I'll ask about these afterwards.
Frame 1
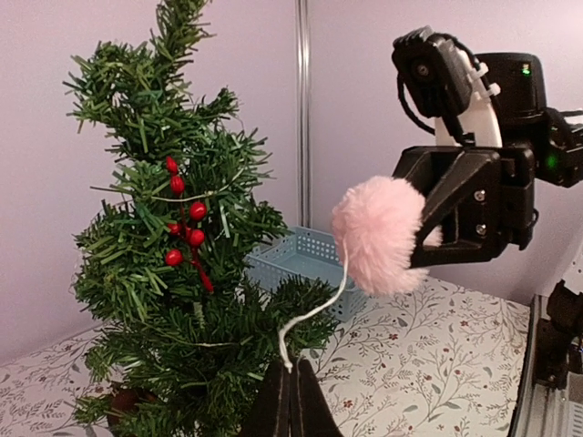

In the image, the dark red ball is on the left.
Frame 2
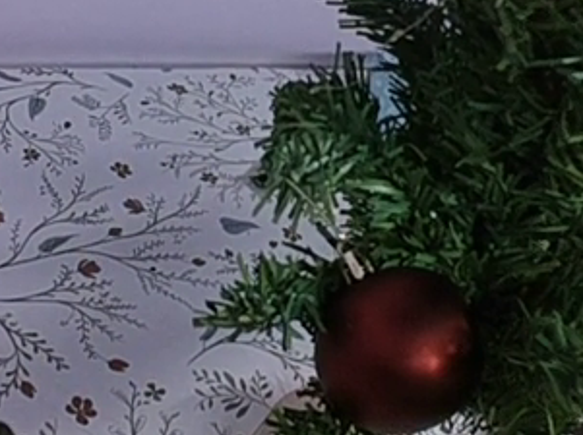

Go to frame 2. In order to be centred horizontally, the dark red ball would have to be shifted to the left.
